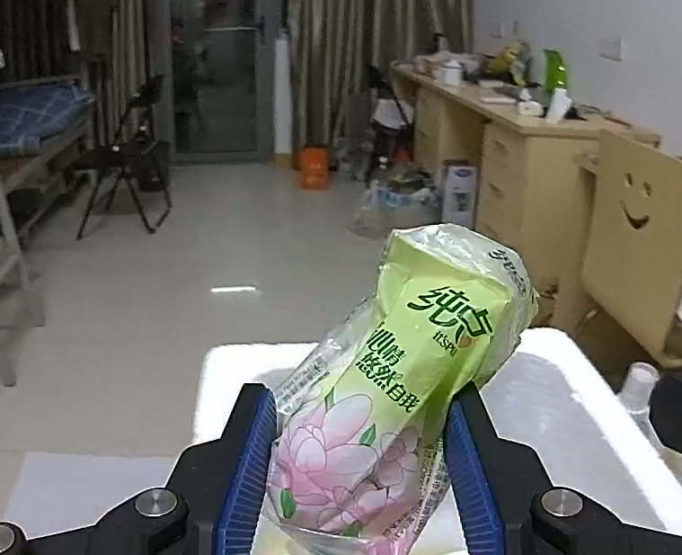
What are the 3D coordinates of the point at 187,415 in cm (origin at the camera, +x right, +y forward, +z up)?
(-44.0, 151.2, -39.5)

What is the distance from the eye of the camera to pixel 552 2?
2.32 meters

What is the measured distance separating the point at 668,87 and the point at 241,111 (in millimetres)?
2768

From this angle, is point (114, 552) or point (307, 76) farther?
point (307, 76)

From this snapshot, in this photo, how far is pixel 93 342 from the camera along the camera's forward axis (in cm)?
180.2

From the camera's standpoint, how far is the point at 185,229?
269.6 cm

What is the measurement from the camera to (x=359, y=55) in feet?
11.06

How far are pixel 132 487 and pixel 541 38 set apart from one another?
2764 millimetres

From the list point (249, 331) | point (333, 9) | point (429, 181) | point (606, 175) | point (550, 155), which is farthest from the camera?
point (333, 9)

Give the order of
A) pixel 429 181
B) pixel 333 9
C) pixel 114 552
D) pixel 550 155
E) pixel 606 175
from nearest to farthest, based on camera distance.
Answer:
pixel 114 552
pixel 606 175
pixel 550 155
pixel 429 181
pixel 333 9

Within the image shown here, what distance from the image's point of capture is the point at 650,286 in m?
1.05

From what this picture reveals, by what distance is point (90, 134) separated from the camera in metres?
3.23

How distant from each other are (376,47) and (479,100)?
1.56 m

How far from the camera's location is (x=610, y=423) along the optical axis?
0.663ft

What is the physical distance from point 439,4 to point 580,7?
1.40m

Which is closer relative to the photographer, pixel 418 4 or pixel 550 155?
pixel 550 155

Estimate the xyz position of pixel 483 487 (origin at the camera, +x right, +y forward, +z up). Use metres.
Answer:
(0.023, 0.085, -0.035)

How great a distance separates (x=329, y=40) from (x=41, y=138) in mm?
1861

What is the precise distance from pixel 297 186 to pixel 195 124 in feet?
3.12

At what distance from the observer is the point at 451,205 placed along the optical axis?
2.52 m

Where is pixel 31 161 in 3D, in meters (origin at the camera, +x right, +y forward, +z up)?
(-1.489, 2.325, 0.540)

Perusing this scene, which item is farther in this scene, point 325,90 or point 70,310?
point 325,90

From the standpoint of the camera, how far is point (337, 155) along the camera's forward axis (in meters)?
3.46
